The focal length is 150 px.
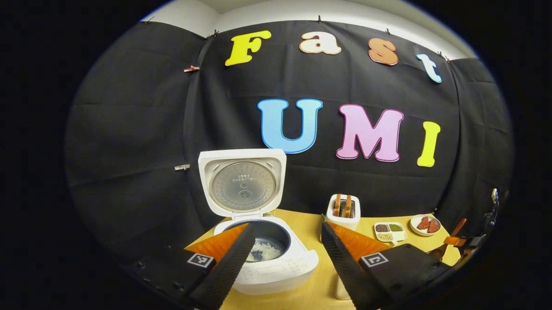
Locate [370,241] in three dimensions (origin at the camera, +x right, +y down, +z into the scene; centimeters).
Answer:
(7.3, 7.9, 8.3)

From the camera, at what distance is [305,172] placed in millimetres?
744

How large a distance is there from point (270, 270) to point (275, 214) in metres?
0.510

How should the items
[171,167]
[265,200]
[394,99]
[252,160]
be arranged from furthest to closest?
1. [171,167]
2. [394,99]
3. [265,200]
4. [252,160]

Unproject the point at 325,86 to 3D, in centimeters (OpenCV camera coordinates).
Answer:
(24.1, -39.1, 65.2)

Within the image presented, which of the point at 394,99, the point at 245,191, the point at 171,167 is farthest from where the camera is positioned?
the point at 171,167

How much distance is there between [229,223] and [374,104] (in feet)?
2.795

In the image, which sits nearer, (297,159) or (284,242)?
(284,242)

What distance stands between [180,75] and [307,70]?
79.0cm

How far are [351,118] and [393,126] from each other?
0.779ft

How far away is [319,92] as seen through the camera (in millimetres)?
666

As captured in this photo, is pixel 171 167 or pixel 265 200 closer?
pixel 265 200

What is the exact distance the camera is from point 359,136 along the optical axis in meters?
0.645

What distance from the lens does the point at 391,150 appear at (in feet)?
1.966

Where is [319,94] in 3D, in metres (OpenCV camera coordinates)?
(0.209, -0.339, 0.669)

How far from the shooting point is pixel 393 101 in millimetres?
553

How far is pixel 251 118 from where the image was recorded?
0.772m

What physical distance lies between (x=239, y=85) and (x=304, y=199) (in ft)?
2.637

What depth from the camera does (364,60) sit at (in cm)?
55.0

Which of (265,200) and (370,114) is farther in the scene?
(370,114)

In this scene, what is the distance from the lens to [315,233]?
55.0 cm

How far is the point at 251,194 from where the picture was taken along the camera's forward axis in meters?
0.445

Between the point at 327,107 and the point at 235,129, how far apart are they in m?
0.499
